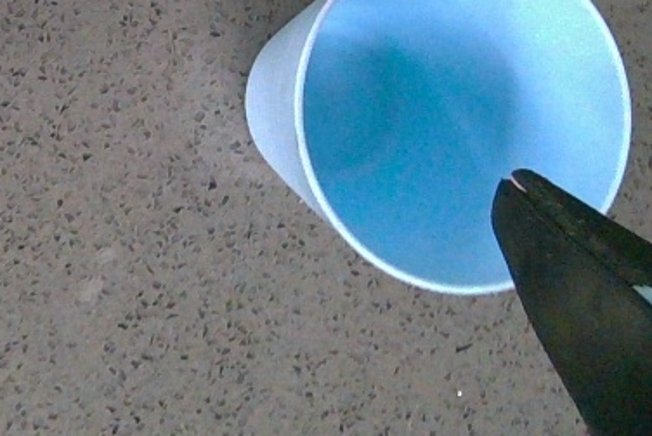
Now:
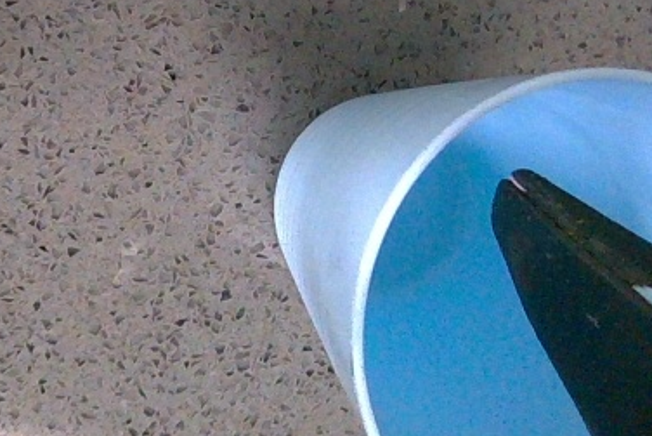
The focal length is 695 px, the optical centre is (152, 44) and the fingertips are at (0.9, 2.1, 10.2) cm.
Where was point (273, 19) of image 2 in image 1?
out of view
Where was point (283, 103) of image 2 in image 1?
[247, 28]
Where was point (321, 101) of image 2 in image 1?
[277, 25]
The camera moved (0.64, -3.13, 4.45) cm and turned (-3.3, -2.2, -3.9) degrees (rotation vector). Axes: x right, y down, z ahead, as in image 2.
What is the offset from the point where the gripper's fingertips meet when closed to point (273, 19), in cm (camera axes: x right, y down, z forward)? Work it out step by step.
Same point in image 1: out of view, so can't triangulate
Depth by eye ~ 18.3 cm
Right of the camera = (x - centre x) * depth / focal length = (273 - 152) * 18.3 / 695 = 3.2 cm
Down from the camera = (y - centre y) * depth / focal length = (19 - 44) * 18.3 / 695 = -0.7 cm
Offset = (right, down, depth) - fingertips = (3.2, -0.7, 18.3) - (0.9, 2.1, 10.2) = (2.3, -2.8, 8.1) cm
Is that point where the fingertips would close? no
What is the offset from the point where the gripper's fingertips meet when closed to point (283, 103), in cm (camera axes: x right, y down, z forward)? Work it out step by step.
Same point in image 1: (247, 28)
Lens distortion: small
Without the rotation = (247, 28) rotated by (3.3, 2.2, 3.9) degrees = (277, -5)
Parallax in y = -5 - 103 = -108 px
Pixels from centre = -5 - 44 = -49 px
Depth = (focal length * move down - pixels from centre * move ahead) / parallax = (695 * (-3.13) - (-49) * 4.45) / (-108) = (-2175.35 - (-218.05)) / (-108) = -1957.3 / (-108) = 18.1 cm
Right of the camera = (x - centre x) * depth / focal length = (283 - 152) * 18.1 / 695 = 3.4 cm
Down from the camera = (y - centre y) * depth / focal length = (103 - 44) * 18.1 / 695 = 1.5 cm
Offset = (right, down, depth) - fingertips = (3.4, 1.5, 18.1) - (0.9, 2.1, 10.2) = (2.5, -0.6, 7.9) cm
Is that point where the fingertips would close? no
